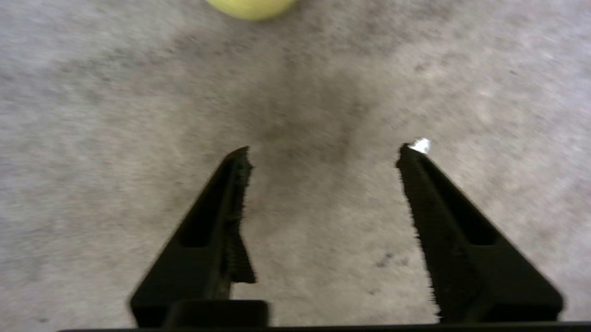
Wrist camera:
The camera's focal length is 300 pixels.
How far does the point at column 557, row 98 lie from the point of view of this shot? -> 0.211 meters
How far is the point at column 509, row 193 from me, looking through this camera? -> 0.255 meters
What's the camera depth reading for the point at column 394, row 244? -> 0.271 meters
